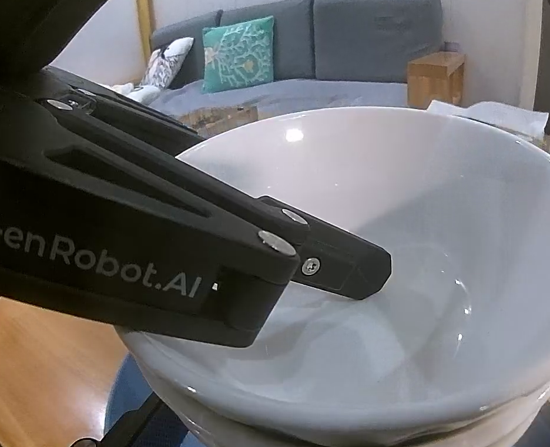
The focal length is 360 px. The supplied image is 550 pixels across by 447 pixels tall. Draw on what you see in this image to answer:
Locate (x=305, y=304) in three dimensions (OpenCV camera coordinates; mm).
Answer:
(11, 29, 129)

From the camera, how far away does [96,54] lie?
1974 mm

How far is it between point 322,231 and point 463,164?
0.062 m

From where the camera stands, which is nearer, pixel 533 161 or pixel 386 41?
pixel 533 161

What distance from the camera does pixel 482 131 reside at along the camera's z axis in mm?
104

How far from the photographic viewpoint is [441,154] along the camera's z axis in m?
0.117

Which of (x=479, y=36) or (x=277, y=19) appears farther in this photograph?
(x=277, y=19)

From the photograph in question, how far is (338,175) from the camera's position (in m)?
0.132

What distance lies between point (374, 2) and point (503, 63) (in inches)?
26.26

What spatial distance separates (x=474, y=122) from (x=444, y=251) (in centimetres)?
4.8

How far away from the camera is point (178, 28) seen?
202.4 centimetres

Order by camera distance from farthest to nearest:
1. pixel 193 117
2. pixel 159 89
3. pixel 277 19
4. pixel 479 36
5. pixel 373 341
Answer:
pixel 159 89
pixel 277 19
pixel 479 36
pixel 193 117
pixel 373 341

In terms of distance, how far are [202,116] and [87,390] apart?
575 mm

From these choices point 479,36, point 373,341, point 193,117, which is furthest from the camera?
point 479,36

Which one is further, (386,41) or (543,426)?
(386,41)

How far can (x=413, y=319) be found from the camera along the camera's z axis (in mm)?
111

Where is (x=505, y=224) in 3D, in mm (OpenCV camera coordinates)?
(74, -2, 100)

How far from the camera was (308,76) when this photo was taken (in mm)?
1740

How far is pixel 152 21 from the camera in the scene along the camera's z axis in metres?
2.198

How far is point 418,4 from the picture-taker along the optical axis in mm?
1309

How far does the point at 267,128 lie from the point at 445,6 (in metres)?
1.749

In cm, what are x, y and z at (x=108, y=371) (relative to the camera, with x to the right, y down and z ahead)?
(-12.7, 10.1, 23.0)

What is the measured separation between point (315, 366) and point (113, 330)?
21.9cm
